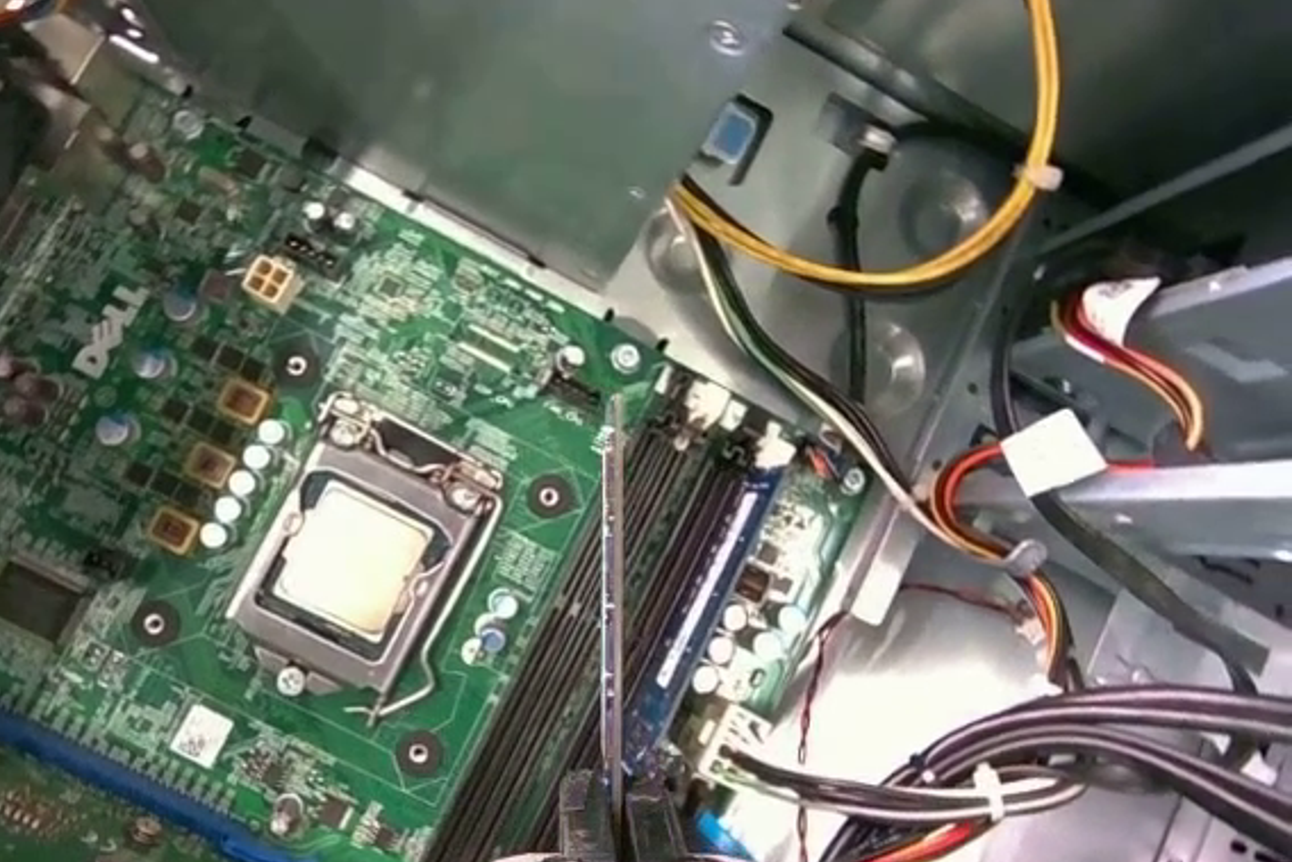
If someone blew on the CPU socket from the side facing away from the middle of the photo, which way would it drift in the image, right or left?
right
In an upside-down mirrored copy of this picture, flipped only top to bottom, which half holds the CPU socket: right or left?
left
